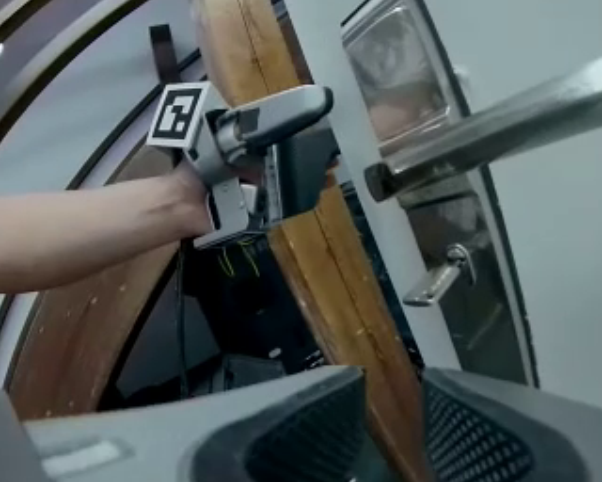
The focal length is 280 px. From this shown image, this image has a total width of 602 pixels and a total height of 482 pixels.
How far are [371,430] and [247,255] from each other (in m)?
0.709

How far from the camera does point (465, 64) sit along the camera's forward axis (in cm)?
12.5

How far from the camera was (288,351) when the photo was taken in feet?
3.708

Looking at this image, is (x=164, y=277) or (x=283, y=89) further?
(x=164, y=277)

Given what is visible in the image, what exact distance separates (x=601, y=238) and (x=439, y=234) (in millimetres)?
105

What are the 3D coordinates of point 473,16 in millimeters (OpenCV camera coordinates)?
(85, -125, 109)

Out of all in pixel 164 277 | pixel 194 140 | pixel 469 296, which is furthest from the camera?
pixel 164 277

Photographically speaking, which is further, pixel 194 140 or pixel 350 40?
pixel 194 140

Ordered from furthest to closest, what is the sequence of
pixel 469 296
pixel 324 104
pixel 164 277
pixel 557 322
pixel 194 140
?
pixel 164 277, pixel 194 140, pixel 324 104, pixel 469 296, pixel 557 322

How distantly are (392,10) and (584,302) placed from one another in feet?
0.737

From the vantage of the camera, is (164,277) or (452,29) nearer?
(452,29)

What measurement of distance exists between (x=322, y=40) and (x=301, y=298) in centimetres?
50.8

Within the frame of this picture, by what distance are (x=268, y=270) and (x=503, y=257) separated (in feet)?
3.234

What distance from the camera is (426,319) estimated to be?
9.54 inches

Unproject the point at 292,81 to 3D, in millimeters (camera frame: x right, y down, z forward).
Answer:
(-32, -331, 561)

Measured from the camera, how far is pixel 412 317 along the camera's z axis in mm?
258

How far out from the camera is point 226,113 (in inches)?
10.33

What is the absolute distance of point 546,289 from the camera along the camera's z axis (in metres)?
0.133

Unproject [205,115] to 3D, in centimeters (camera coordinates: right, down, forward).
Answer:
(-9.3, -11.4, 25.9)

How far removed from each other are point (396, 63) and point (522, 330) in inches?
8.13

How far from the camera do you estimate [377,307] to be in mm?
598

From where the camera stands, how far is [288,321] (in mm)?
1132

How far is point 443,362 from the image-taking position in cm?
24.5
